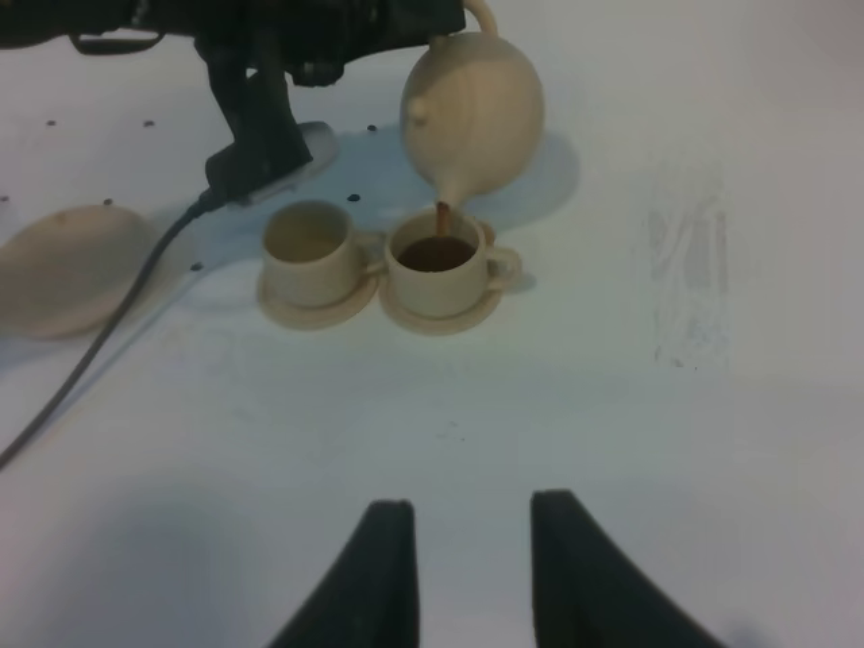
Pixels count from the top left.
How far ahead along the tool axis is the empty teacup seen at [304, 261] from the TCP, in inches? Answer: Roughly 12.5 inches
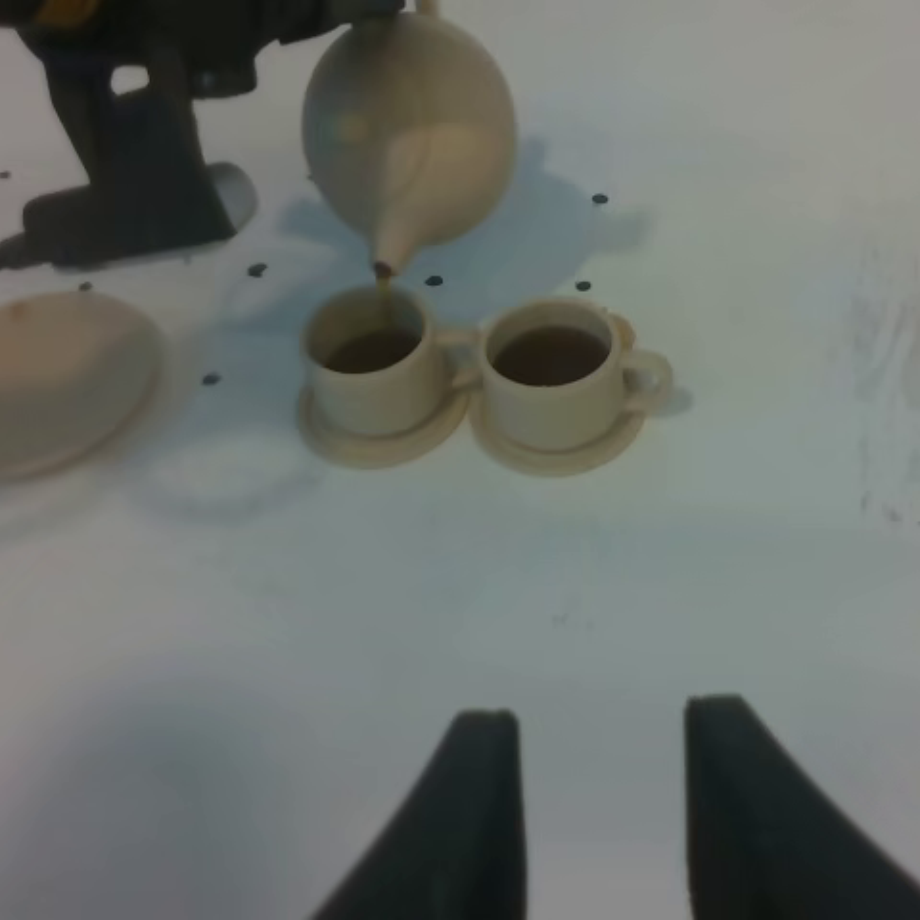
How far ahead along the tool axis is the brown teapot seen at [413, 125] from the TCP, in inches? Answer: Roughly 12.0 inches
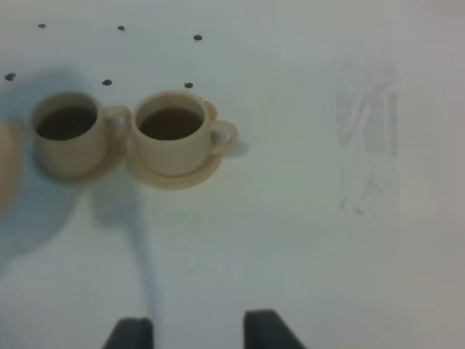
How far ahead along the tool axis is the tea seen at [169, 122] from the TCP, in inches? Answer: Roughly 12.1 inches
